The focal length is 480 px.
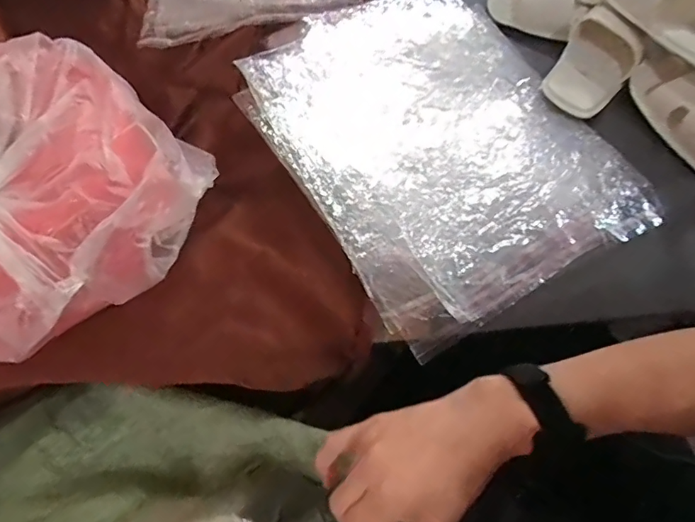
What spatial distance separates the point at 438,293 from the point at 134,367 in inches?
11.85

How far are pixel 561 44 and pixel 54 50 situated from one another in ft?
1.951

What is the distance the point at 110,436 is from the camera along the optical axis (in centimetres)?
52.2

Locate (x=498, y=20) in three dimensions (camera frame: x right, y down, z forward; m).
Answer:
(0.209, -0.334, 0.655)

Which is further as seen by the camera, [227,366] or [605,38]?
[605,38]

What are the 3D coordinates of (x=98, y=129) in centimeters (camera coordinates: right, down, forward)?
(-20.9, -11.1, 40.4)

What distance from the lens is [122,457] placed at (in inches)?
20.32

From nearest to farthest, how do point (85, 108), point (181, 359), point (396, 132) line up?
point (85, 108) → point (181, 359) → point (396, 132)

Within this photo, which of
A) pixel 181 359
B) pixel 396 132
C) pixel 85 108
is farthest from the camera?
pixel 396 132

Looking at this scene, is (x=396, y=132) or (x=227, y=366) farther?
(x=396, y=132)

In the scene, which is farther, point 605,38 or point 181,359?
point 605,38

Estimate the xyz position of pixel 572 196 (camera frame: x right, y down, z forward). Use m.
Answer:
(0.243, -0.070, 0.516)

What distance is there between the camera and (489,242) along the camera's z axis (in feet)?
1.614

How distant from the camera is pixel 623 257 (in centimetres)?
49.5

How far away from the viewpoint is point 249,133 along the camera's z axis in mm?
546

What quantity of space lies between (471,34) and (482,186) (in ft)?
0.771

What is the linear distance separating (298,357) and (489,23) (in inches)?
20.03

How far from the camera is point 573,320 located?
464 millimetres

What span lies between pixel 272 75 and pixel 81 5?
1.094ft

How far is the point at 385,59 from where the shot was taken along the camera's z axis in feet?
1.989

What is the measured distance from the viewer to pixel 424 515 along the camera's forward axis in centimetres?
31.2

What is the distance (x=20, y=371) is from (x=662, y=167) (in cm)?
70.2

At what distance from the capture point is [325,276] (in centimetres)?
48.0
